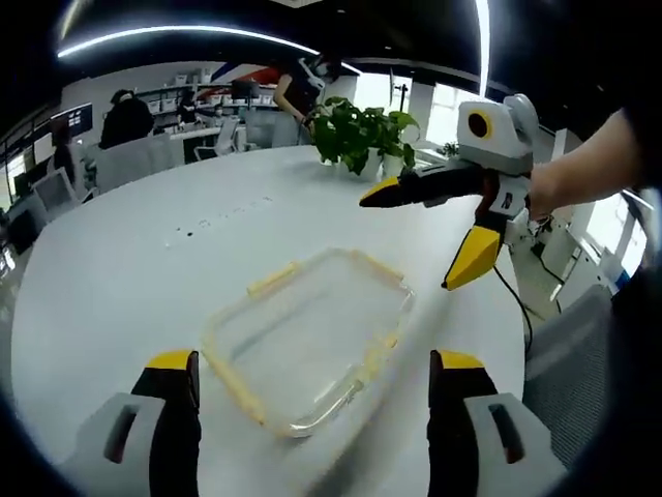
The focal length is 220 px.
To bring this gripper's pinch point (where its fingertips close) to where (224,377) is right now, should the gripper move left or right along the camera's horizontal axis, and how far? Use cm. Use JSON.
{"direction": "left", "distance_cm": 6.0}

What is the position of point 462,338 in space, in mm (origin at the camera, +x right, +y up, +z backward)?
(184, -116, -233)

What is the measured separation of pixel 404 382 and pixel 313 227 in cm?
31.1

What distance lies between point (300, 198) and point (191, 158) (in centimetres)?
262.3

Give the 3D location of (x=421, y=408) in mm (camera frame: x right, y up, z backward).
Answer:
(95, -153, -158)

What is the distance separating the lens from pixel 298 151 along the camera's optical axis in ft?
3.511

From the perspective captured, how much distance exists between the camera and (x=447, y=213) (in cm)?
61.0

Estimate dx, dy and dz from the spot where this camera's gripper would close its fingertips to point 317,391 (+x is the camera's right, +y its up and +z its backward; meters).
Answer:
(-0.005, -0.078, -0.047)

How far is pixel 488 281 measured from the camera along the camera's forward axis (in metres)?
0.347

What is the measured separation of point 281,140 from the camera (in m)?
1.427

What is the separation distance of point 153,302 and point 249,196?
36.1 centimetres

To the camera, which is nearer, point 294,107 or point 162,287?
point 162,287

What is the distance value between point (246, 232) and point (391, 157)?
533 mm

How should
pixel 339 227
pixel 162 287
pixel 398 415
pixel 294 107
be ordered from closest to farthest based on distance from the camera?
1. pixel 398 415
2. pixel 162 287
3. pixel 339 227
4. pixel 294 107

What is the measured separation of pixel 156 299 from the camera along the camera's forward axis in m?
0.220

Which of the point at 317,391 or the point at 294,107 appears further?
the point at 294,107

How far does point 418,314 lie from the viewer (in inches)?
10.43

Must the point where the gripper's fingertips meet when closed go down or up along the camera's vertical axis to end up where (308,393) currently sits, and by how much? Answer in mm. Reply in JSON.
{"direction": "down", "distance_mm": 79}

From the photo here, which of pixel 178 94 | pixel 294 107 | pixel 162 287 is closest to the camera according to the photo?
pixel 162 287

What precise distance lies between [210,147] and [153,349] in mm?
2972

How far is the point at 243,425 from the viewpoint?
132mm

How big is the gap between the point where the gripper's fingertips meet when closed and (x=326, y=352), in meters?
0.100

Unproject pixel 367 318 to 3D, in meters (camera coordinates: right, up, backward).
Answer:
(0.052, -0.081, -0.252)

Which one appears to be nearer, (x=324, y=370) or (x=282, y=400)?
(x=282, y=400)

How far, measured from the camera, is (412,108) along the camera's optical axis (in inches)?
181.86

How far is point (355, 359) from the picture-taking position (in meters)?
0.204

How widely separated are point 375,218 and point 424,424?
418 millimetres
